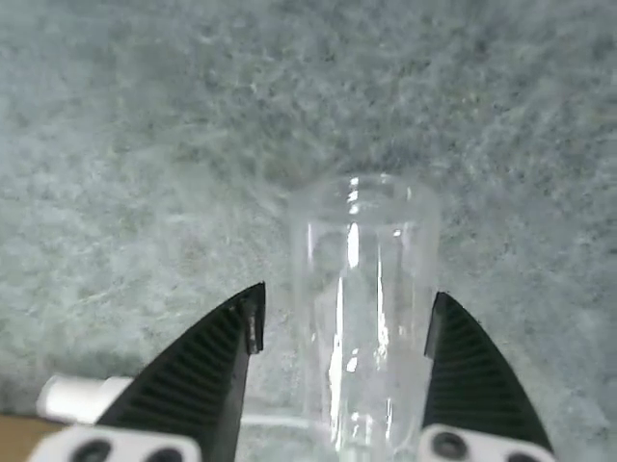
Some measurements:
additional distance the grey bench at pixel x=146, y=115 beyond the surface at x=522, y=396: 5.9cm
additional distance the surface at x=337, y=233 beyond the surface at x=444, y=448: 7.9cm
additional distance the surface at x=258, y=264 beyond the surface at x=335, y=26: 3.7cm
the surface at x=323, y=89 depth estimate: 13.5cm
